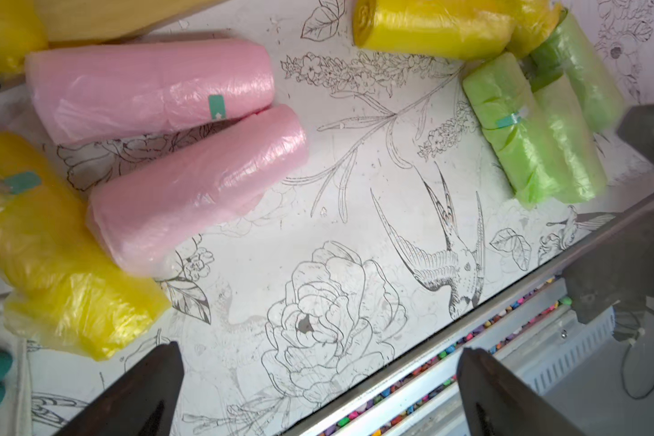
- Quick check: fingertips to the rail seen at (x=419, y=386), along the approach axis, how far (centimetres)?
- Approximately 12.9 cm
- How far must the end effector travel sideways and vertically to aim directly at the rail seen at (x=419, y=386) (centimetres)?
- Right 9.8 cm, then down 21.6 cm
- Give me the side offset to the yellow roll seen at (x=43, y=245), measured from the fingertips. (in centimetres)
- Left 15.6 cm
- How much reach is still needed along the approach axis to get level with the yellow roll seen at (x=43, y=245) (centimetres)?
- Approximately 7.6 cm
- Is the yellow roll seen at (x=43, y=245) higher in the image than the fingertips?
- Yes
